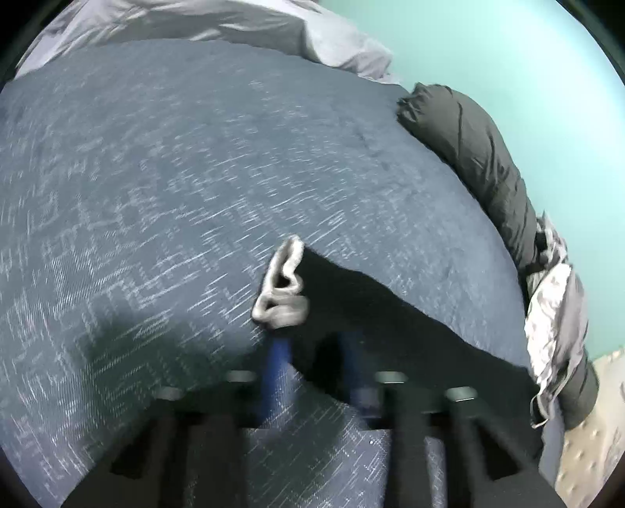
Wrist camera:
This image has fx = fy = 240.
Operator: In three-dimensional space, how far apart are the spot at pixel (137, 194) and the spot at pixel (362, 157)? Answer in millimetres. Use a full sentence.
Robot: Measured in 3D, the distance from the spot at pixel (137, 194) to the spot at pixel (362, 157) is 246 mm.
Operator: From the viewpoint of this shot, is the spot at pixel (284, 258) under 200 mm away? True or false?
Robot: true
Operator: Pick the nearer of the spot at pixel (183, 439) and the spot at pixel (137, 194). Use a full sentence.
Robot: When the spot at pixel (183, 439) and the spot at pixel (137, 194) are compared by distance to the camera, the closer is the spot at pixel (183, 439).
Operator: For this image, determine the depth of the spot at pixel (291, 369). Answer in millimetres. Use a full sentence.
Robot: The distance from the camera to the spot at pixel (291, 369) is 116 mm.
Operator: How far is the spot at pixel (362, 157) from where the picture was taken? Answer in millimetres. Use a full sentence.
Robot: In this image, the depth of the spot at pixel (362, 157) is roughly 268 mm.
